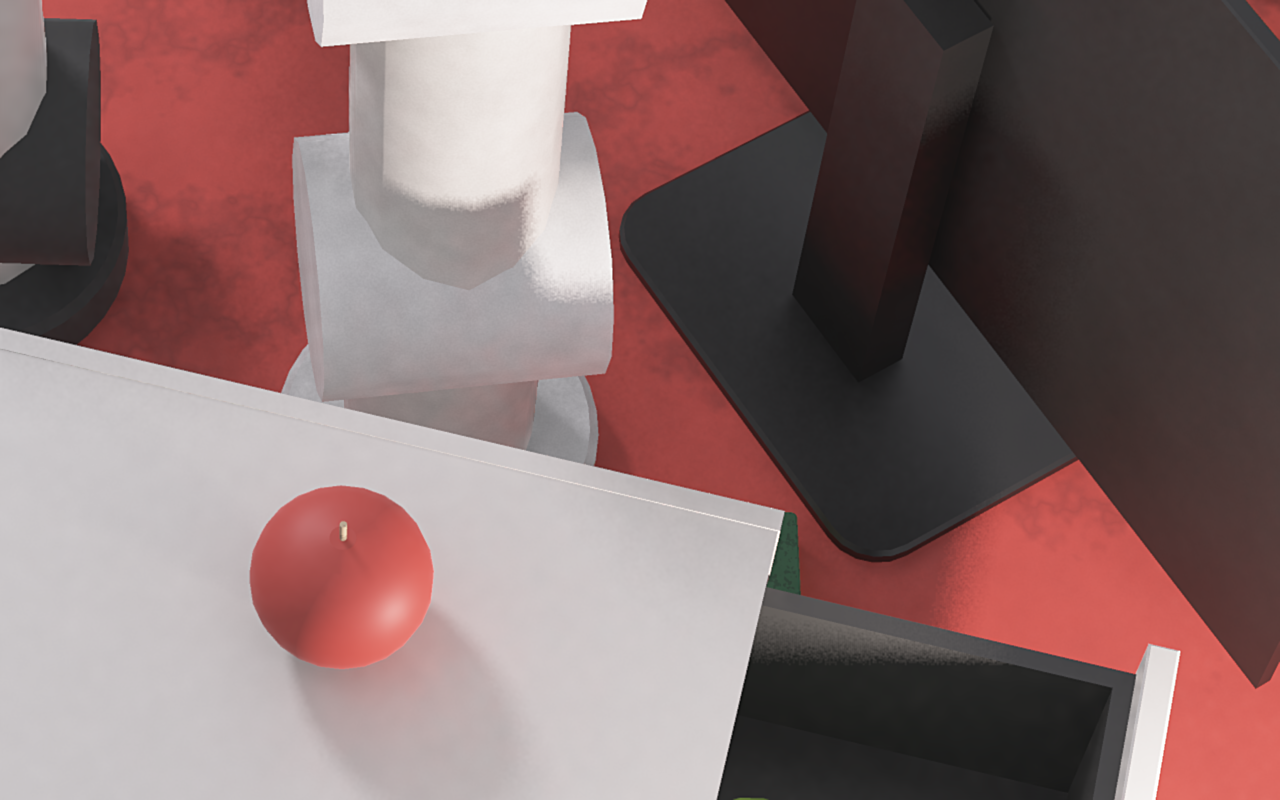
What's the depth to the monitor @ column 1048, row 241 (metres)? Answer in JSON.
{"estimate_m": 1.65}
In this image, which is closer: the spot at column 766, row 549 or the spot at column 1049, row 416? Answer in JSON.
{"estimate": "spot at column 766, row 549"}
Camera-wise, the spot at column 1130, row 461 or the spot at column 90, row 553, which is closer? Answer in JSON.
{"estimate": "spot at column 90, row 553"}
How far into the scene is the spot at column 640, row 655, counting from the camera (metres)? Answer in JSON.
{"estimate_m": 1.45}
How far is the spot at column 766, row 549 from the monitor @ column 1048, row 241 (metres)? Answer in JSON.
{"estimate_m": 0.25}
